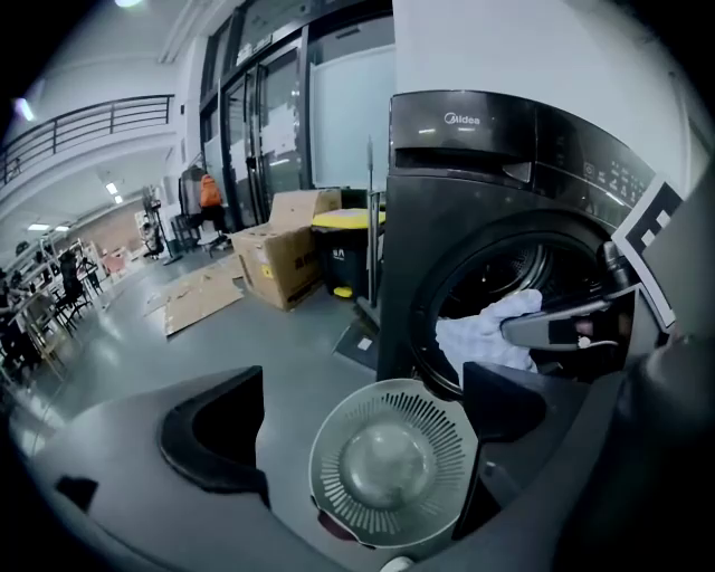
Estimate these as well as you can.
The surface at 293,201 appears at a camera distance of 43.5 in.
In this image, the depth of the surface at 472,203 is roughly 7.6 in.
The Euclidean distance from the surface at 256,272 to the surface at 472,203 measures 44.4 in.
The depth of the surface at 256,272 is 38.1 in.
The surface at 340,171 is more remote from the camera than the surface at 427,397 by 38.1 in.
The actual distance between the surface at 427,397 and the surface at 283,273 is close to 35.7 in.
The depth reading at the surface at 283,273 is 36.4 in.
